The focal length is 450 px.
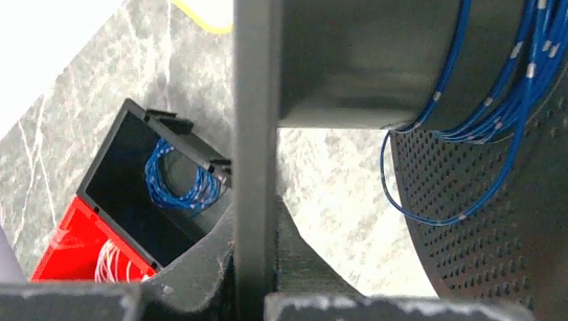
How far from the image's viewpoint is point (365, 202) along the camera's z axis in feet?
1.434

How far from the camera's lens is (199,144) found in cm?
48.0

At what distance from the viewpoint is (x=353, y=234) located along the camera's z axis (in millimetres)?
441

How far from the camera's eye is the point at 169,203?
50.9cm

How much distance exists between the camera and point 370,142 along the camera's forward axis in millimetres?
436

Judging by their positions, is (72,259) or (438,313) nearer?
(438,313)

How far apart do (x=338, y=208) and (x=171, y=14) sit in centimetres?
29.9

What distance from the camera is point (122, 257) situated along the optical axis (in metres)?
0.523

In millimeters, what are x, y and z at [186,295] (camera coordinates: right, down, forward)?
(-16, 22, 73)

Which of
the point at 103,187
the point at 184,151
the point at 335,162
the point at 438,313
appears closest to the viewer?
the point at 438,313

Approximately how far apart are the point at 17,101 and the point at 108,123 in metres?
0.155

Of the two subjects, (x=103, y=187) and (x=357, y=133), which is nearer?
(x=357, y=133)

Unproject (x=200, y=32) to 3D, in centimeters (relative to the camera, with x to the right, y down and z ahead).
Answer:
(-9.5, -14.6, 51.1)

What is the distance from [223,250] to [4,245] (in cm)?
67.9

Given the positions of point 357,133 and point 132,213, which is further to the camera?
point 132,213

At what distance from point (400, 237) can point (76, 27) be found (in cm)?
45.7

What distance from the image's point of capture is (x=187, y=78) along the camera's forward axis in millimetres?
517

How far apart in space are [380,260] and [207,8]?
30.0cm

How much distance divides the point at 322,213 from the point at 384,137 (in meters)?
0.098

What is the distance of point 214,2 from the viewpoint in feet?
1.468

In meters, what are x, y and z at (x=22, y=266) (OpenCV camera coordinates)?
(-0.361, 0.146, 0.620)

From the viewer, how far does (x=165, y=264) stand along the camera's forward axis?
17.29 inches

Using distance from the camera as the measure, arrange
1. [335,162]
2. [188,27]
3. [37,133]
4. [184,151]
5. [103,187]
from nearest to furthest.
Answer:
[184,151]
[335,162]
[103,187]
[188,27]
[37,133]
